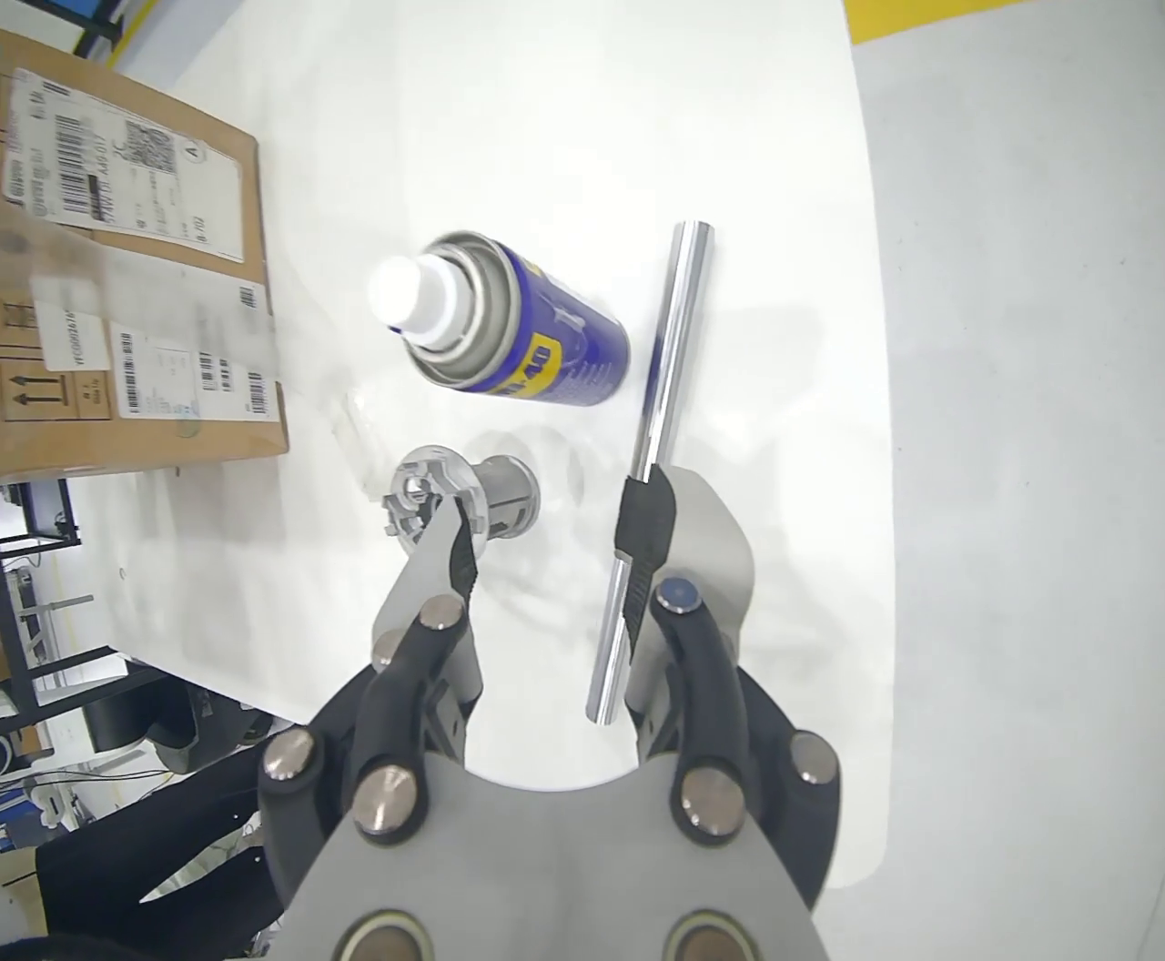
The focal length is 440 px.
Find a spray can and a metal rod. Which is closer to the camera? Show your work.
Spray can: at (483, 321), depth ≈ 11.8 cm
Metal rod: at (693, 235), depth ≈ 17.5 cm
Depths: 11.8 < 17.5
Closer to the camera: spray can
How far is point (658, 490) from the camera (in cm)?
11.2
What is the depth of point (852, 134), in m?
0.151
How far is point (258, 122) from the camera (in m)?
0.303
